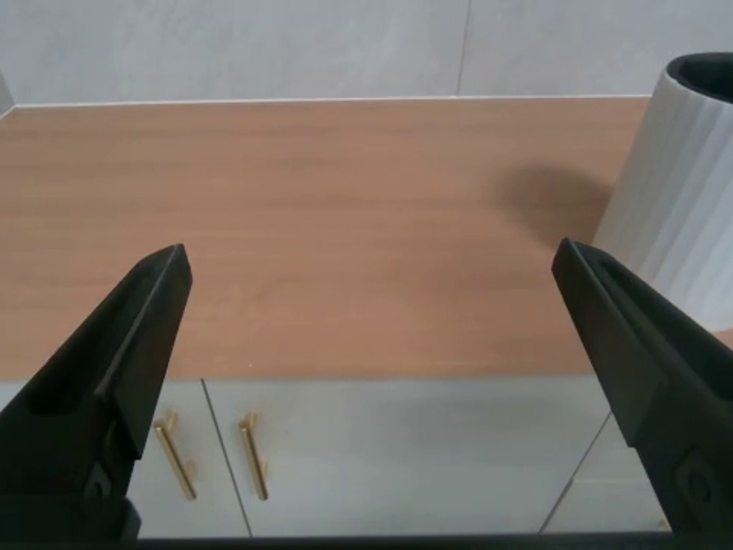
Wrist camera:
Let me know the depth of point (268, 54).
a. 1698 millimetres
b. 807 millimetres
b
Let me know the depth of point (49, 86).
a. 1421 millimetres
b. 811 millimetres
b
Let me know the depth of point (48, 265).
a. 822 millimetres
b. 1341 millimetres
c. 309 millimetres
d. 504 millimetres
d
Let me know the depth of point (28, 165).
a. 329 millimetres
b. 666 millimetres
b
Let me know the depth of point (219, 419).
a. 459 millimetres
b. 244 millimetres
a
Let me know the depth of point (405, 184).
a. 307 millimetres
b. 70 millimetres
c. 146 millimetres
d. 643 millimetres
d
